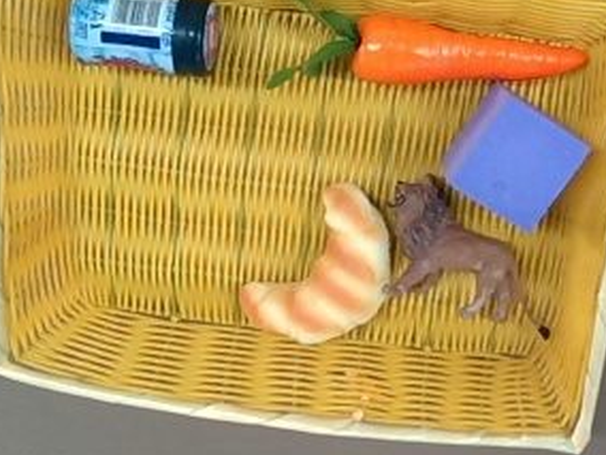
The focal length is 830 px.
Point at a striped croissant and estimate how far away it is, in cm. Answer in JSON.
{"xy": [340, 297], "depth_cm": 52.5}
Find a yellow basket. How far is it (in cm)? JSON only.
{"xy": [146, 193], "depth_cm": 54.9}
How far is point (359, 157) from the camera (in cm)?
53.7
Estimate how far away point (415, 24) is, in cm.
48.3
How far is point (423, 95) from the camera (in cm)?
52.4
